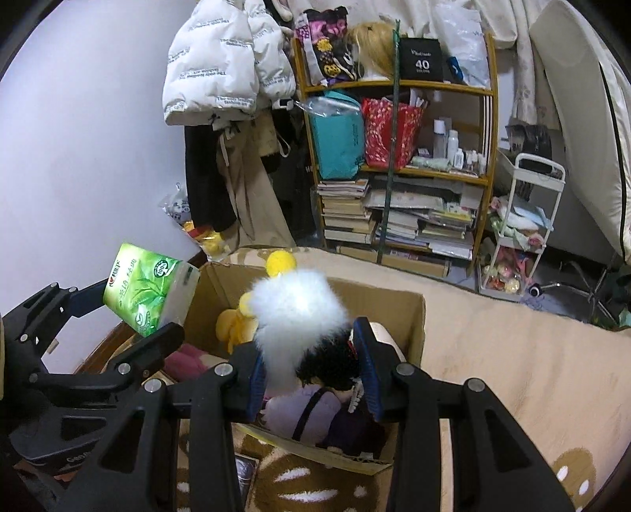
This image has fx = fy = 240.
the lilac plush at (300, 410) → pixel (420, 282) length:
279 millimetres
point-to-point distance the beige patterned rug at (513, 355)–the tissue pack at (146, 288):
385 millimetres
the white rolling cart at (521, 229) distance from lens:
557 millimetres
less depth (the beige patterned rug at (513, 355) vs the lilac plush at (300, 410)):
the lilac plush
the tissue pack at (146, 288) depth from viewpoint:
120 millimetres
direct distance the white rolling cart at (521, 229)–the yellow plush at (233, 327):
822 millimetres
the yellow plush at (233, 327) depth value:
242 millimetres
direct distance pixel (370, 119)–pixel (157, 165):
893 millimetres
